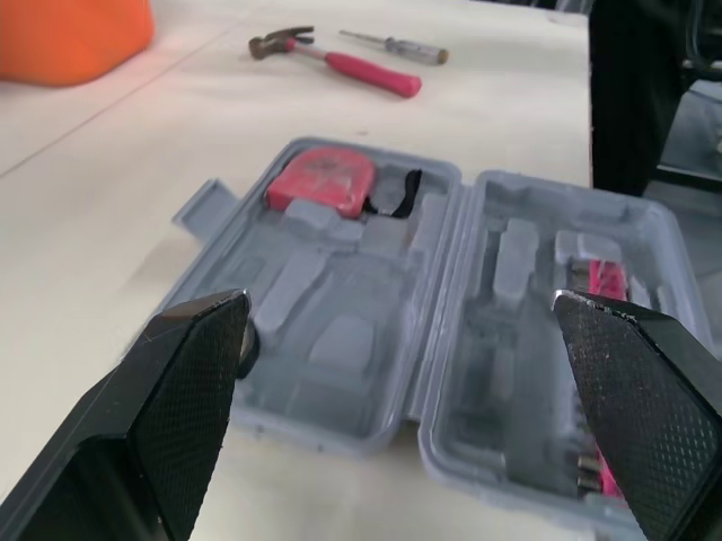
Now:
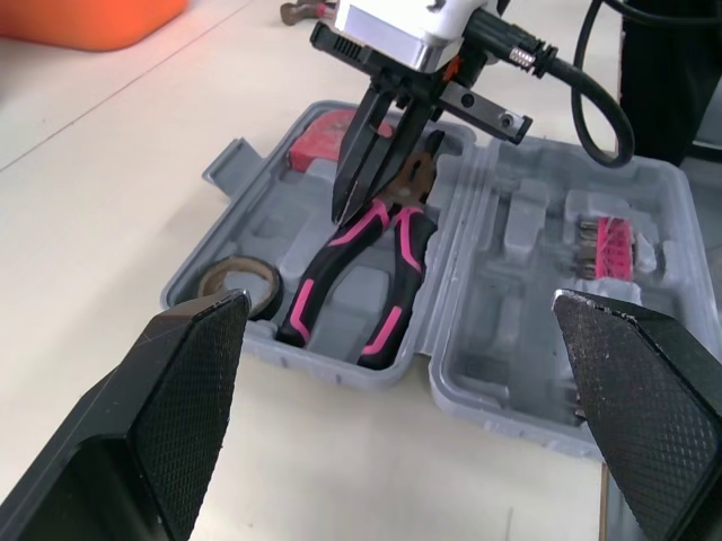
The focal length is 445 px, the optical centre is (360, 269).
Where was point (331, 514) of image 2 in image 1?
out of view
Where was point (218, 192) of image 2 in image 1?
[189, 237]
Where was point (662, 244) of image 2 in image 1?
[656, 289]
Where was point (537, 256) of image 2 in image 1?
[528, 302]
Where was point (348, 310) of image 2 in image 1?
[329, 367]
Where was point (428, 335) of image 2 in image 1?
[416, 397]
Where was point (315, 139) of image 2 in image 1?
[294, 178]
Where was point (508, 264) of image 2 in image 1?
[498, 311]
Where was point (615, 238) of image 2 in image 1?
[608, 283]
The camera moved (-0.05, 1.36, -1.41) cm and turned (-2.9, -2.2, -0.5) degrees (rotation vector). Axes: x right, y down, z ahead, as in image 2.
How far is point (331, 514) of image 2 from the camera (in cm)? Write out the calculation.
Same point in image 1: out of view, so can't triangulate
Depth ≈ 16.4 cm
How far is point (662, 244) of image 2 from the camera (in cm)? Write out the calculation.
Same point in image 1: (656, 289)
Lens distortion: small
Without the rotation = (656, 289) rotated by (2.9, 2.2, 0.5) degrees = (681, 269)
Parallax in y = 269 − 244 = 25 px
Pixels from centre = 269 − 269 = 0 px
Depth = (focal length × move down − pixels from centre × move ahead) ÷ parallax = (445 × 1.36 − 0 × (-1.41)) ÷ 25 = (605.2 − 0) ÷ 25 = 605.2 ÷ 25 = 24.2 cm
